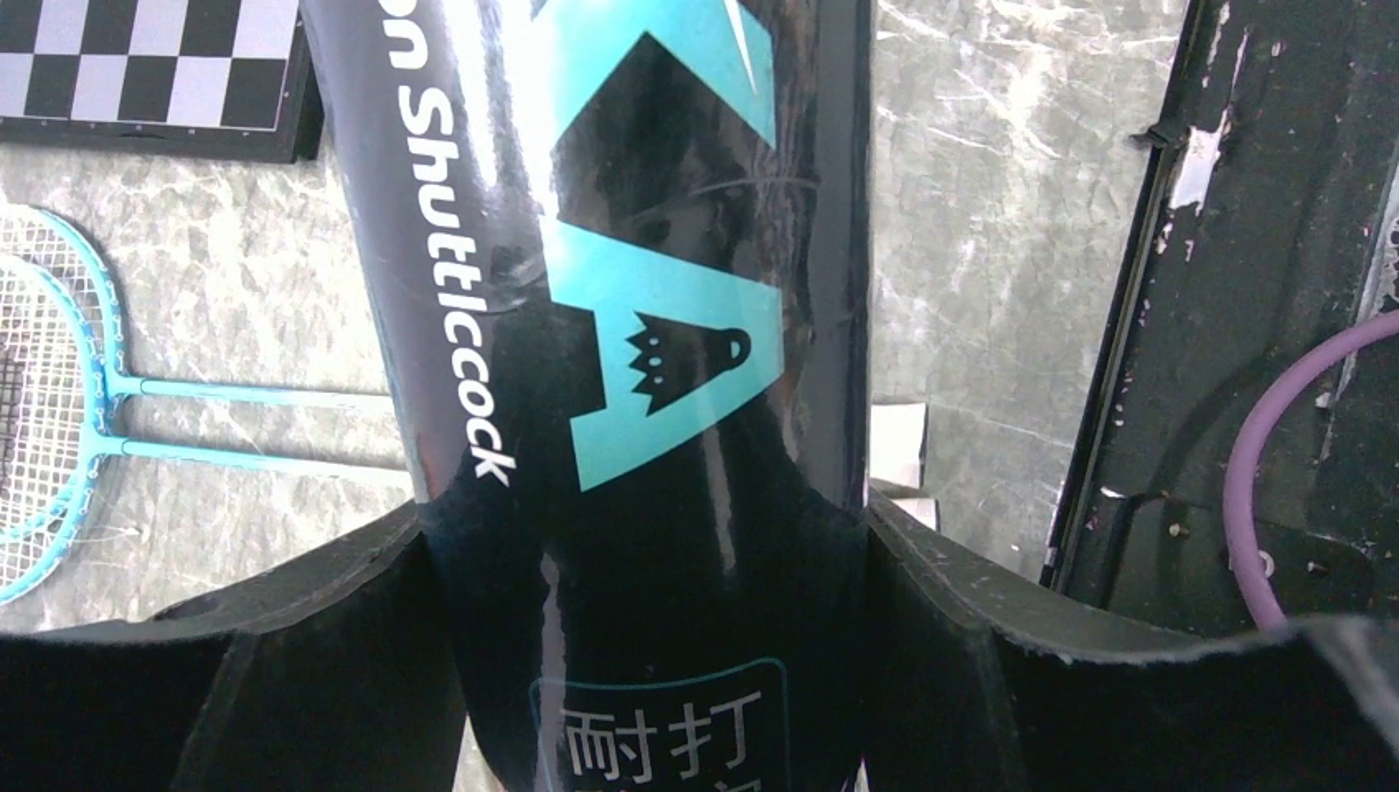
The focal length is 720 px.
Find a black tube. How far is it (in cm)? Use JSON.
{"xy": [599, 149], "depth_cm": 6.3}
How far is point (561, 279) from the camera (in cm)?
6.7
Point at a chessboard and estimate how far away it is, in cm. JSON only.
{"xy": [137, 75], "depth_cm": 37.0}
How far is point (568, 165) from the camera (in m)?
0.063
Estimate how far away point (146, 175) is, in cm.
39.3
